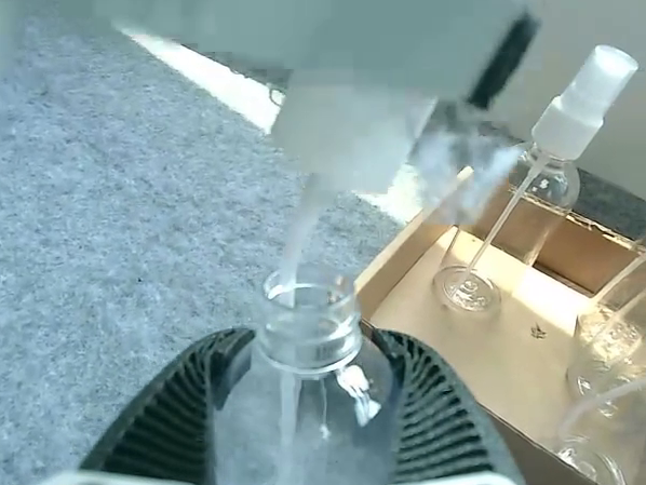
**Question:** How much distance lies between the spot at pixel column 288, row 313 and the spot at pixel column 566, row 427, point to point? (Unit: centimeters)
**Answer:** 18.9 cm

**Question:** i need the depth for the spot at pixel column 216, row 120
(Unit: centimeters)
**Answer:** Estimated at 37.6 cm.

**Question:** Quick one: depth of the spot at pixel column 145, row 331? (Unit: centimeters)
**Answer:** Looks like 23.1 cm.

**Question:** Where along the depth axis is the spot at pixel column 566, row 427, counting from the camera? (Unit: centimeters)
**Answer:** Roughly 22.7 cm from the viewpoint.

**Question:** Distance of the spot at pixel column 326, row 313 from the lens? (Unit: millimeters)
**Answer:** The camera is 100 mm from the spot at pixel column 326, row 313.

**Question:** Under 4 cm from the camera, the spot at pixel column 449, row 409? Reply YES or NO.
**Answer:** NO

